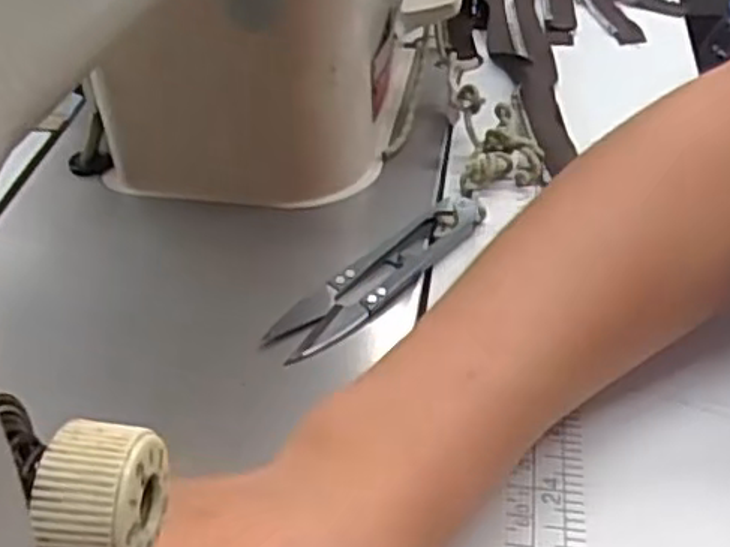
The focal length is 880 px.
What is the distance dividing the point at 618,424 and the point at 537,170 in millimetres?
133

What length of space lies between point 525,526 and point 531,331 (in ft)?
0.189

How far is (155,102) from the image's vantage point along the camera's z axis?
1.149 ft

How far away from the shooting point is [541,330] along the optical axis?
0.801 ft

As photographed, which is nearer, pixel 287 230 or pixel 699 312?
pixel 699 312

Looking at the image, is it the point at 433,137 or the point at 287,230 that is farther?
the point at 433,137

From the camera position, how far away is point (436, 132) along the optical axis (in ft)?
1.354

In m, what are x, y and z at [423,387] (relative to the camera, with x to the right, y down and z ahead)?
(0.016, 0.030, 0.234)

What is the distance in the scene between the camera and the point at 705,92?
29.9cm

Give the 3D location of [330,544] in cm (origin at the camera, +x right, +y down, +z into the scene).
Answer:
(-0.8, 6.0, 19.6)

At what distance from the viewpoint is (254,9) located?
12.30 inches

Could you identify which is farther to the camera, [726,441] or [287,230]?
[287,230]

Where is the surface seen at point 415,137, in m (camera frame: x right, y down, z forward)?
(0.023, -0.062, 0.404)

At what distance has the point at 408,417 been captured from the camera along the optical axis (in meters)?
0.227

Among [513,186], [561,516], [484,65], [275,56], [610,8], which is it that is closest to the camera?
[561,516]

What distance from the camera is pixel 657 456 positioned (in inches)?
10.72

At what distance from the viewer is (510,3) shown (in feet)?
1.619

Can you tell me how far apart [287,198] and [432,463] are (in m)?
0.177

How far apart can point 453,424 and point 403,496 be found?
0.075ft

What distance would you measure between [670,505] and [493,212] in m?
0.143

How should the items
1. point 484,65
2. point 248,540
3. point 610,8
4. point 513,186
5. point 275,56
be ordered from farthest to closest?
point 610,8, point 484,65, point 513,186, point 275,56, point 248,540

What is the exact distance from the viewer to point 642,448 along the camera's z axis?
27.5 centimetres
